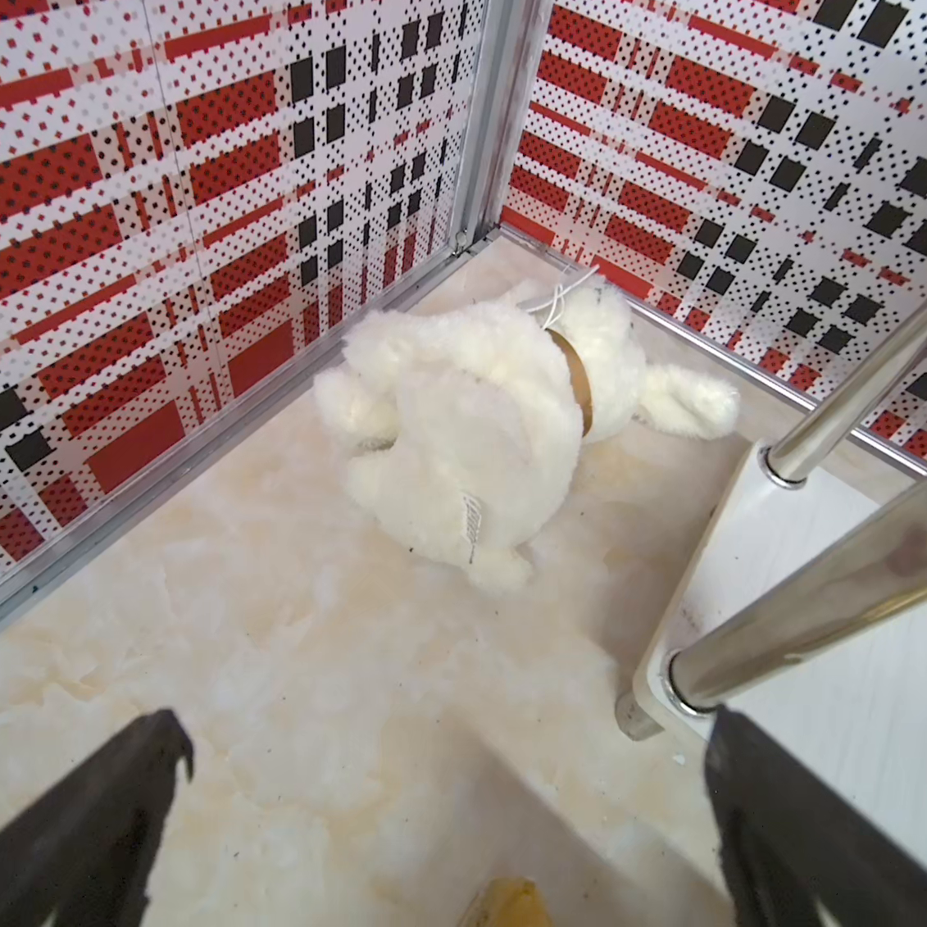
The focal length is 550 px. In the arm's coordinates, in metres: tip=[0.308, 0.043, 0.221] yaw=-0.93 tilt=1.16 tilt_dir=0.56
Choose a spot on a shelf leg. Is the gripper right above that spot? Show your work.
Shelf leg: pixel (918, 556)
Going straight down, the gripper lands at: (359, 848)
Gap right in the picture ≈ 0.145 m
Gap up in the picture ≈ 0.052 m
Picture right, in the arm's axes = (cos(yaw), sin(yaw)) = (cos(-0.93), sin(-0.93)) = (0.598, -0.802)
Picture up, in the arm's axes = (-sin(yaw), cos(yaw)) = (0.802, 0.598)
Move = gap right × picture right + gap up × picture up = 0.145 × (0.598, -0.802) + 0.052 × (0.802, 0.598) = (0.128, -0.085) m
Goal = tip + move = (0.308, 0.043) + (0.128, -0.085) = (0.436, -0.042) m
Distance to move = √(0.128² + (-0.085)²) = 0.154 m
Lined up (within 0.02 m)? 0.154 ≥ 0.02, so no
